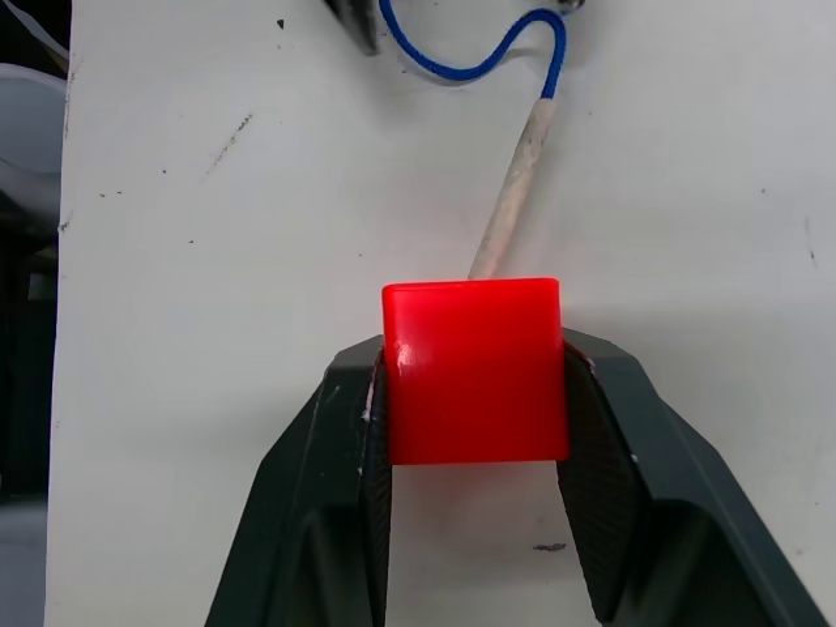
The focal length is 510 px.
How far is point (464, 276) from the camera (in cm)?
11.0
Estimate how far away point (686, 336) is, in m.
0.10
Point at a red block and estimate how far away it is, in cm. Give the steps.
Pixel: (477, 372)
Opposite edges: (471, 281), (478, 461)
Span in the image = √((478 - 471)² + (461 - 281)²) = 180 px
True span ≈ 2.9 cm
Depth = focal length × true span / span in the image = 510 × 2.9 / 180 = 8.2 cm
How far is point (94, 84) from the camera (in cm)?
13.0
